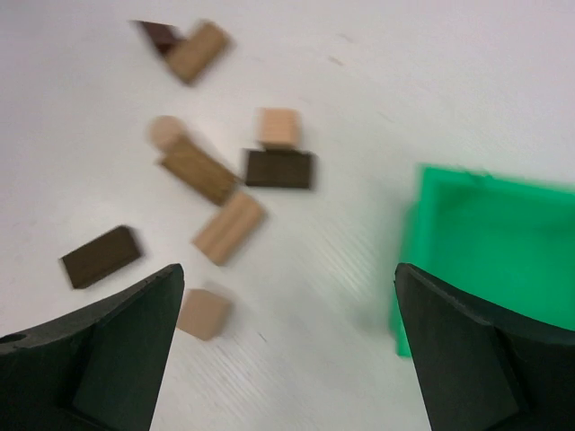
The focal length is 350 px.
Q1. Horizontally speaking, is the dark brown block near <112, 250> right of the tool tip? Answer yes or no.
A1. No.

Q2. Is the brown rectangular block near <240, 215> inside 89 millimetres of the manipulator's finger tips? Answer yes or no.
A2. No.

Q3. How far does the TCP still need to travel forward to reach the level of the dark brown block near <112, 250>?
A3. About 85 millimetres.

